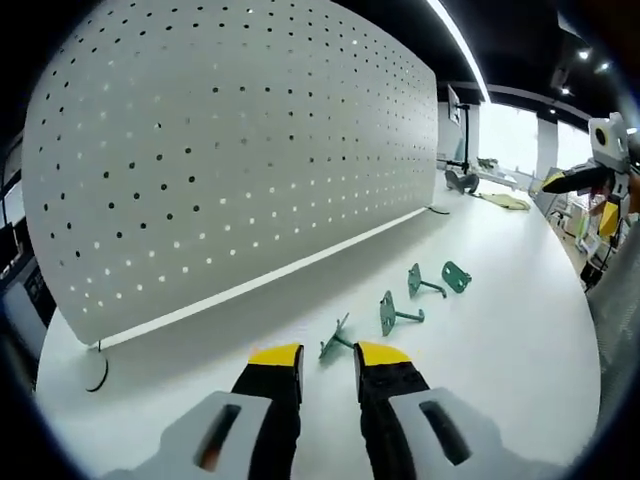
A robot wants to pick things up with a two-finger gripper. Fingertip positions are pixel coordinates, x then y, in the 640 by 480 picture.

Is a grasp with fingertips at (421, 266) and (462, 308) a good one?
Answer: No

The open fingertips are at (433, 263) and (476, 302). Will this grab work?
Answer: Yes

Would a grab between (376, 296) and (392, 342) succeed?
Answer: Yes

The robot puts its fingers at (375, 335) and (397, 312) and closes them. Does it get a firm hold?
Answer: No

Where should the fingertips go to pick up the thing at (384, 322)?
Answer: [[378, 289], [395, 355]]

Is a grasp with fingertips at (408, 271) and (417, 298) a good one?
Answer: Yes

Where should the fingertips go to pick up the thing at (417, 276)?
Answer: [[395, 286], [439, 279]]

